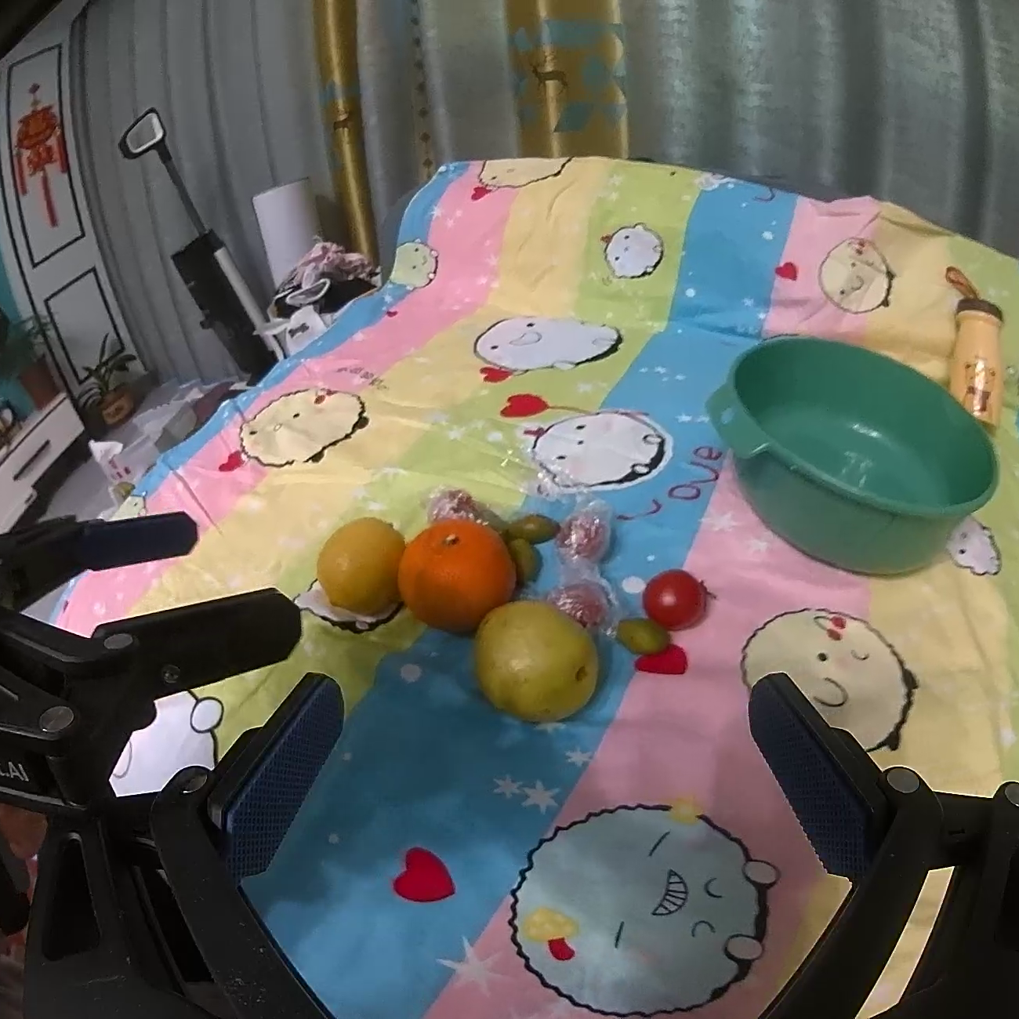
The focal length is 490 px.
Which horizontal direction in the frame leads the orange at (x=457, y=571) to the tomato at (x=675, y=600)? Right.
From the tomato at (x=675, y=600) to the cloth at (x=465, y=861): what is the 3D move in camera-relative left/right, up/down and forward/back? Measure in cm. 10.2 cm left / 10.8 cm down / 7.1 cm back.
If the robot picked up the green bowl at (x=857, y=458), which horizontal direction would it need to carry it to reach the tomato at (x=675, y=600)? Left.
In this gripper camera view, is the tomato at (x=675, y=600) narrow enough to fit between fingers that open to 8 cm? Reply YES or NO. YES.
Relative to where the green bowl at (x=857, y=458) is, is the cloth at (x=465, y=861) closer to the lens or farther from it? Closer.
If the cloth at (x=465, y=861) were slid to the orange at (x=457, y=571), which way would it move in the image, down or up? Up.
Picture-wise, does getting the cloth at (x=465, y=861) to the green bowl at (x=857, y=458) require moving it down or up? Up.
